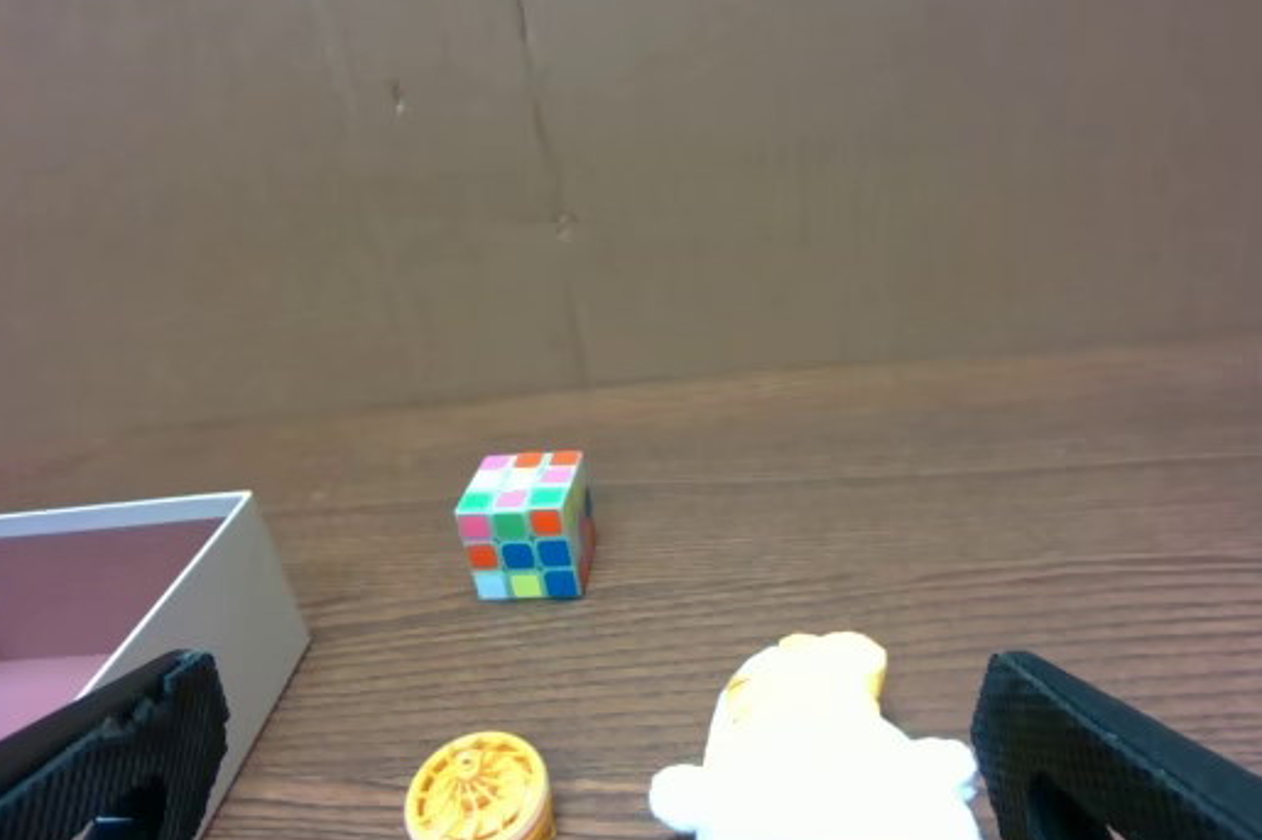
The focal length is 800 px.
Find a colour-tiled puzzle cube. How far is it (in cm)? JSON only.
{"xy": [523, 515], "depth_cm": 38.6}
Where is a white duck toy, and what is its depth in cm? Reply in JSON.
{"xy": [817, 780], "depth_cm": 21.1}
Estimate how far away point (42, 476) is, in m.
0.655
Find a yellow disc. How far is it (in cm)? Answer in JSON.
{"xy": [479, 799], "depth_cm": 27.7}
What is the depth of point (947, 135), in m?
0.519
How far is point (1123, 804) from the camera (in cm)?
6.9
